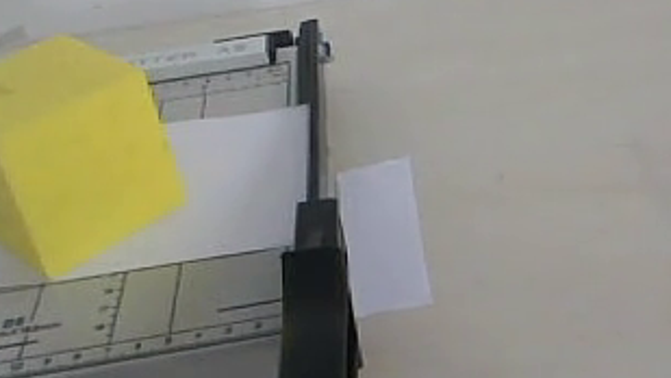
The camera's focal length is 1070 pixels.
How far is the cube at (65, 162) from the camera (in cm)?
40.3
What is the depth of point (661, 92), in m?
0.526
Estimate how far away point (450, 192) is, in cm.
47.5
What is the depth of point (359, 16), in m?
0.642
